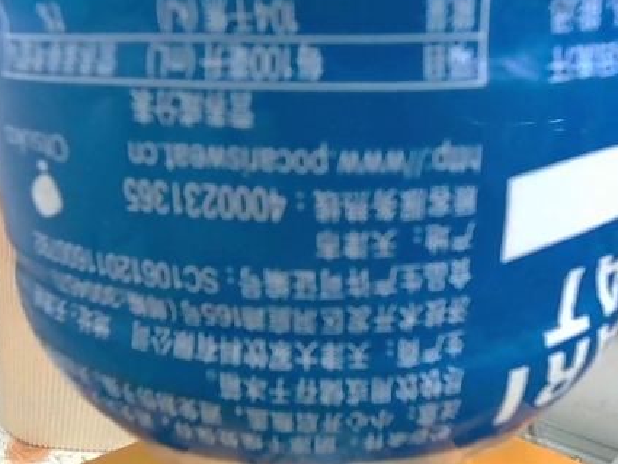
(1) What's the depth to the bottle at (316, 175)? I need it in centimetres. A rough figure will do.
Solution: The bottle at (316, 175) appears at a camera distance of 4 centimetres.
(2) The spot at pixel (207, 405) is how far from the camera? I need it in centimetres. A rough figure will do.
Solution: From where the picture was taken, the spot at pixel (207, 405) is about 5 centimetres away.
(3) In this photo, does the spot at pixel (479, 328) lie less than 2.3 centimetres from the point the shot was taken from?
Solution: No
(4) Please estimate how far the spot at pixel (74, 460) lies from the bottle at (316, 175). I need it in centimetres. A rough figure will do.
Solution: Measured in 3D, the distance from the spot at pixel (74, 460) to the bottle at (316, 175) is 58 centimetres.
(5) I want to know how far the spot at pixel (74, 460) is from the camera. I need it in centimetres. A rough figure will do.
Solution: The distance from the camera to the spot at pixel (74, 460) is 54 centimetres.
(6) Need depth of the spot at pixel (23, 405) from the camera. I need it in centimetres. A rough figure will do.
Solution: Seen from the camera, the spot at pixel (23, 405) lies at a depth of 51 centimetres.
(7) What's the camera's distance to the spot at pixel (327, 361)? I need it in centimetres. A rough figure will do.
Solution: The depth at the spot at pixel (327, 361) is 5 centimetres.
